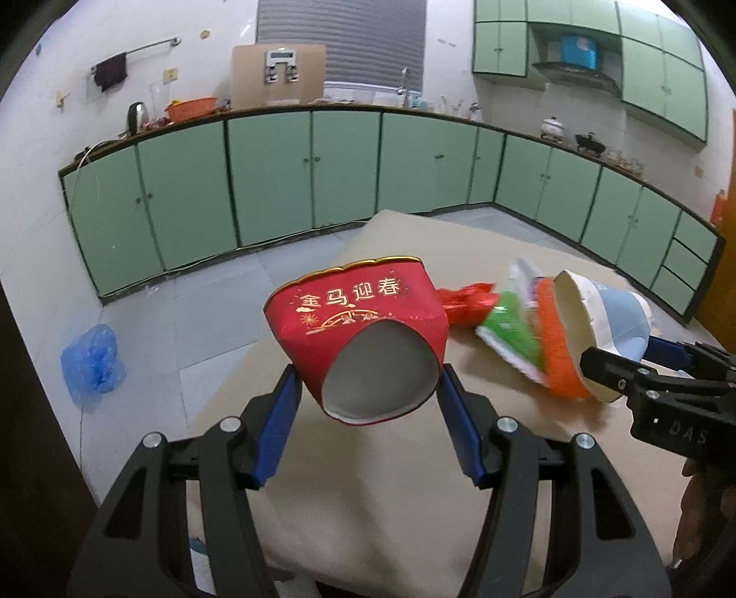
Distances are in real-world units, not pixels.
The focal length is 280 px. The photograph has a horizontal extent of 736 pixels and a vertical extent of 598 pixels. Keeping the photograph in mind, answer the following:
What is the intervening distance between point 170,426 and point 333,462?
2.601ft

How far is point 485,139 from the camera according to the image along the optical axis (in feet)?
6.304

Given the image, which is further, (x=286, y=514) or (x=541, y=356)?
(x=541, y=356)

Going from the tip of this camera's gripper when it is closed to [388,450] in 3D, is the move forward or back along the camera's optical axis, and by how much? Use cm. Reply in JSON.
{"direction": "forward", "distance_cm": 5.7}

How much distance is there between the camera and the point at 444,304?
0.282 m

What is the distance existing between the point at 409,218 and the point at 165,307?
1.179 meters

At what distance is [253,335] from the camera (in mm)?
982

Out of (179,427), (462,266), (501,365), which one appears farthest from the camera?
(179,427)

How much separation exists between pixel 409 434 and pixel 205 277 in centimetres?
140.9

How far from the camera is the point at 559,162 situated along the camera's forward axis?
67.15 inches

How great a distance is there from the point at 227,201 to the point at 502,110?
114.73 inches

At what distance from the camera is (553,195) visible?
1878 millimetres

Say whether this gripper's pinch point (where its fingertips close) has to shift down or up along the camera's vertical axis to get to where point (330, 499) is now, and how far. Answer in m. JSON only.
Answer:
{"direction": "down", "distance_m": 0.099}

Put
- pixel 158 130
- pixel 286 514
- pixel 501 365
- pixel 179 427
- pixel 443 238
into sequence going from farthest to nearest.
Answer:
pixel 158 130 → pixel 179 427 → pixel 443 238 → pixel 501 365 → pixel 286 514

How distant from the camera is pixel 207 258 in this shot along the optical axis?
1.310 metres

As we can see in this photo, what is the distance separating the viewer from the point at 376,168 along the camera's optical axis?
1587 mm

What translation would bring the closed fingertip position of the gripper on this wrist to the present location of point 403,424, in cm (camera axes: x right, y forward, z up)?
(2.6, 7.5, -6.1)

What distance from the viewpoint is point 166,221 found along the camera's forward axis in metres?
1.069

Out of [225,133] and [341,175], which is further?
[341,175]

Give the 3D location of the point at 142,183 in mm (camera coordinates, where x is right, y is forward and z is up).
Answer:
(-1046, 891, 542)

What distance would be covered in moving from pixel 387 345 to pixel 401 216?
494 millimetres

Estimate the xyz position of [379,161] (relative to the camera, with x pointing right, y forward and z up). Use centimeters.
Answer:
(5.6, 157.1, 85.4)

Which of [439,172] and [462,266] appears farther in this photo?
[439,172]

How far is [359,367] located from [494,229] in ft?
7.201

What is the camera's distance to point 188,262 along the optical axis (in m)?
1.253

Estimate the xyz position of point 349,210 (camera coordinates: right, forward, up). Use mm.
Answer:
(-127, 1662, 559)

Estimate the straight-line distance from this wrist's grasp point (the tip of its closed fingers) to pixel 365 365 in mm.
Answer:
22
